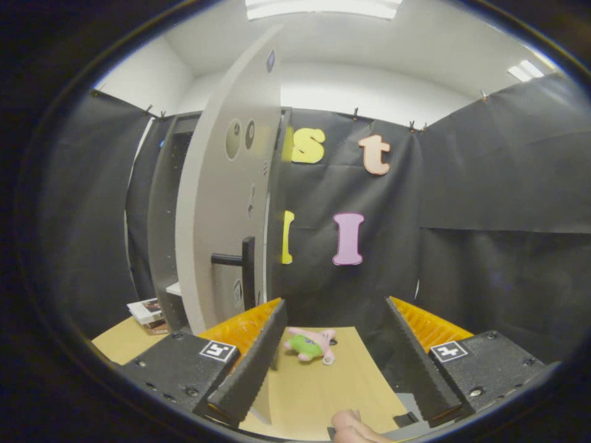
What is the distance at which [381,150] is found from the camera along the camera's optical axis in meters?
0.914

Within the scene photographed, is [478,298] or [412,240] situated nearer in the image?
[478,298]

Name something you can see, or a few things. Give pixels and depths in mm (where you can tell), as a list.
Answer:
- table [326,387]
- pale shelf [173,287]: 529 mm
- wall [517,197]

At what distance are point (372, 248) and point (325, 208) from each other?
0.332 metres

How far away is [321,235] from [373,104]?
1.024 m

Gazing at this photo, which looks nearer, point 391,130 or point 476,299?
point 476,299

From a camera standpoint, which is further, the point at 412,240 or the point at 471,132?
the point at 412,240

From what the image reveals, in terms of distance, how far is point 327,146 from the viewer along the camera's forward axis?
0.969 m

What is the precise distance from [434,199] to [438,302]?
1.975ft

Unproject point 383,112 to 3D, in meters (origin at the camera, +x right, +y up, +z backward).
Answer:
(0.518, 0.803, -0.982)

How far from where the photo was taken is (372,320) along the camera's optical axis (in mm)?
951

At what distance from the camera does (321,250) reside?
979 millimetres

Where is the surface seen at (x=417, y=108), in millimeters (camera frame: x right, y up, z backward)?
(785, 914, -946)

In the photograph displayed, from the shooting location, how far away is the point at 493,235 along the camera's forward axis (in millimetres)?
459

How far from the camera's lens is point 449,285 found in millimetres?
659

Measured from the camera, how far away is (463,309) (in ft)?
1.783

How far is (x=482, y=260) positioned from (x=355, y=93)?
133.5cm

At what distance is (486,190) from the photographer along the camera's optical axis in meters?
0.473
